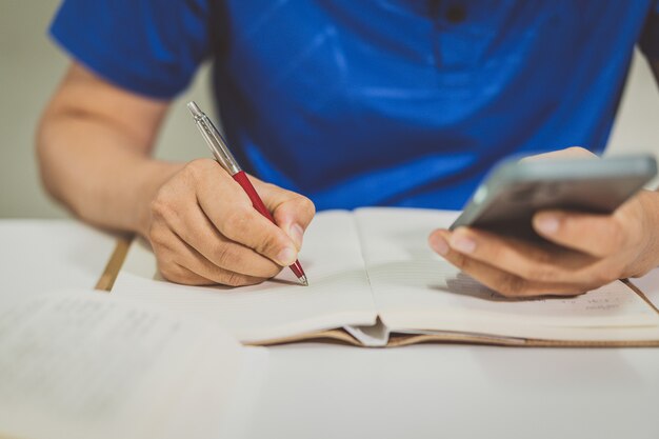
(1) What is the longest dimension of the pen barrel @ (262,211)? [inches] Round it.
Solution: 3 inches
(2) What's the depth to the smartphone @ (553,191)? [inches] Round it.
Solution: 18 inches
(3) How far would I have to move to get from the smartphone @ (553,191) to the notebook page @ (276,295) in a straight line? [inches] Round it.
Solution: 7 inches
